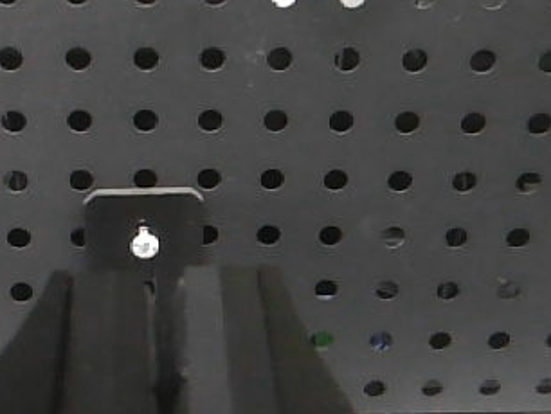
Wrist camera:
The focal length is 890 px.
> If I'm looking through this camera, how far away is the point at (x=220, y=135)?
21 cm
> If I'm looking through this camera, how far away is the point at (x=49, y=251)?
22 cm
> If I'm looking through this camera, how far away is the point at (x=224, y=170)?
21 cm
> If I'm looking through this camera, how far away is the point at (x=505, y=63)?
21 cm
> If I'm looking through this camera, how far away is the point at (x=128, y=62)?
20 cm
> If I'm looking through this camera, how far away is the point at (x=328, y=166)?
22 cm
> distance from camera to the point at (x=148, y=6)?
19 cm
